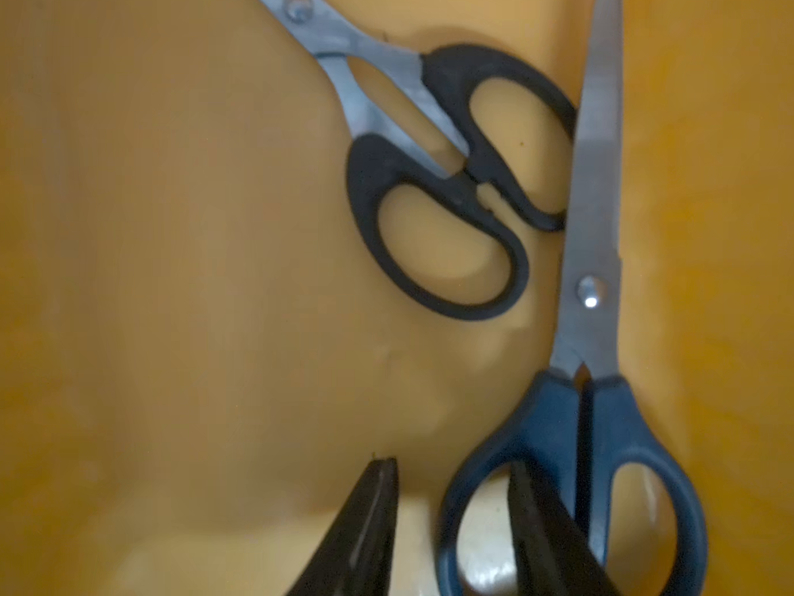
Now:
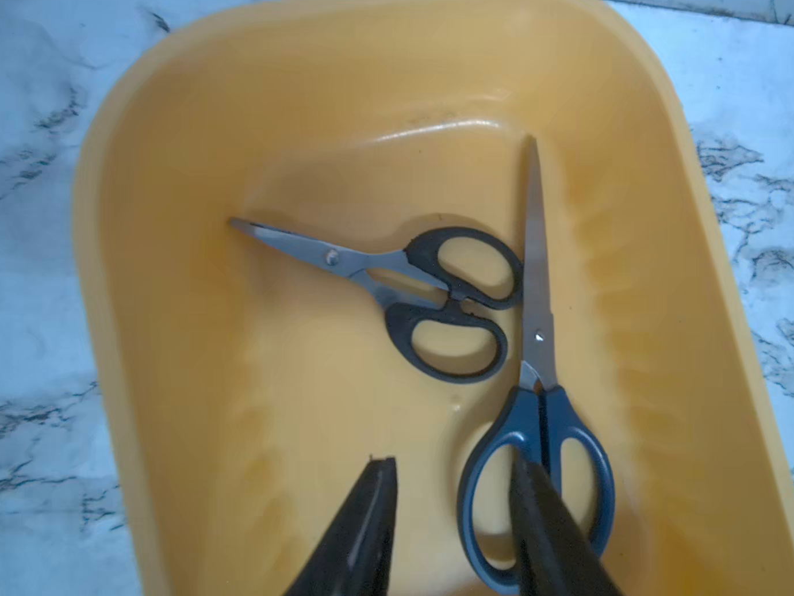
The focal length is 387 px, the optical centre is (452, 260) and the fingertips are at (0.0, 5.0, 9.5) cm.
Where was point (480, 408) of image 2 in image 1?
[471, 373]
